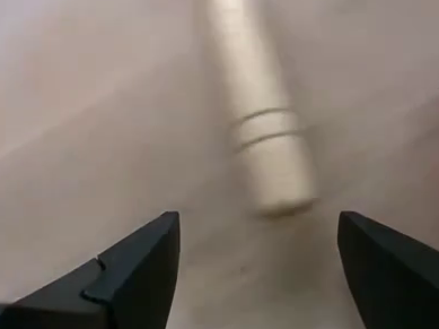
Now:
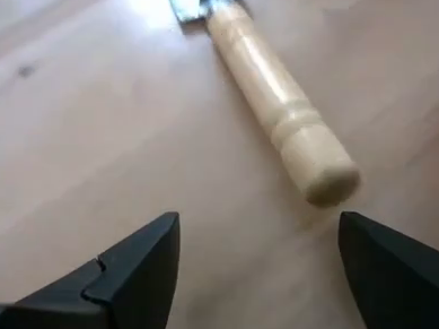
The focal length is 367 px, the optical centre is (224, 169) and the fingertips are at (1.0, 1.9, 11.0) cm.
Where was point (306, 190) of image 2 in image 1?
[260, 210]
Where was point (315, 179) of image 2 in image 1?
[270, 205]
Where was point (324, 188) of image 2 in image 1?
[278, 212]
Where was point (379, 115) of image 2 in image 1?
[373, 99]
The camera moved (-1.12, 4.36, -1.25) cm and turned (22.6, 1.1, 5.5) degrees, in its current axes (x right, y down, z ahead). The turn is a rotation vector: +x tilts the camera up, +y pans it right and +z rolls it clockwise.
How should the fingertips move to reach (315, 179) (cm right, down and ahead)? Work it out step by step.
Same point in image 1: (270, 205)
Lens distortion: small
With the camera's turn undone = (270, 205) rotated by (-22.6, -1.1, -5.5) degrees = (279, 360)
Parallax in y = 360 - 179 = 181 px
Pixels from centre = 360 - 169 = 191 px
Depth = (focal length * move down - pixels from centre * move ahead) / parallax = (367 * 4.36 - 191 * (-1.25)) / 181 = (1600.12 - (-238.75)) / 181 = 1838.87 / 181 = 10.2 cm
Right of the camera = (x - centre x) * depth / focal length = (315 - 224) * 10.2 / 367 = 2.5 cm
Down from the camera = (y - centre y) * depth / focal length = (179 - 169) * 10.2 / 367 = 0.3 cm
Offset = (right, down, depth) - fingertips = (2.5, 0.3, 10.2) - (1.0, 1.9, 11.0) = (1.5, -1.6, -0.8) cm
Between the fingers? maybe
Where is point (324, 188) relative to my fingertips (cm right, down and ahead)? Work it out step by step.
Same point in image 1: (278, 212)
Lens distortion: small
With the camera's turn undone = (278, 212) rotated by (-22.6, -1.1, -5.5) degrees = (290, 368)
Parallax in y = 368 - 188 = 180 px
Pixels from centre = 368 - 169 = 199 px
Depth = (focal length * move down - pixels from centre * move ahead) / parallax = (367 * 4.36 - 199 * (-1.25)) / 180 = (1600.12 - (-248.75)) / 180 = 1848.87 / 180 = 10.3 cm
Right of the camera = (x - centre x) * depth / focal length = (324 - 224) * 10.3 / 367 = 2.8 cm
Down from the camera = (y - centre y) * depth / focal length = (188 - 169) * 10.3 / 367 = 0.5 cm
Offset = (right, down, depth) - fingertips = (2.8, 0.5, 10.3) - (1.0, 1.9, 11.0) = (1.8, -1.4, -0.7) cm
Between the fingers? maybe
